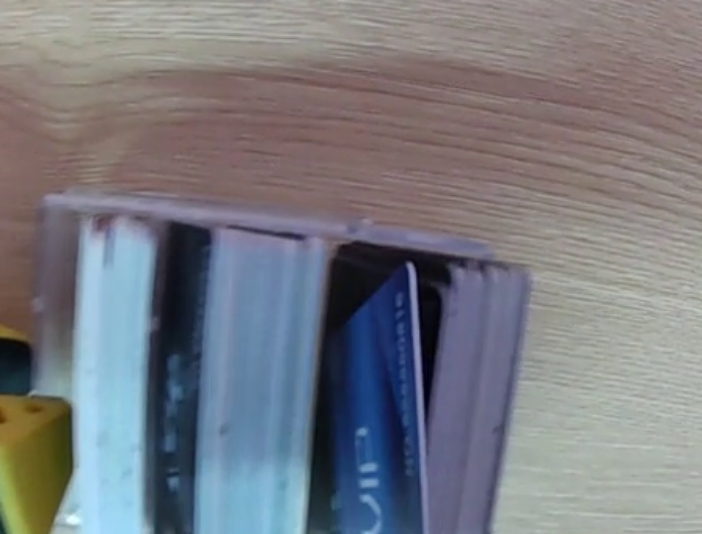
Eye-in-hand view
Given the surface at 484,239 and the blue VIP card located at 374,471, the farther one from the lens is the surface at 484,239.
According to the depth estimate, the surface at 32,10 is 0.181 meters from the camera.
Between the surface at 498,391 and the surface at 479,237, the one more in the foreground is the surface at 498,391.
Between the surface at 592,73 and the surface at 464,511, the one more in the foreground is the surface at 464,511.
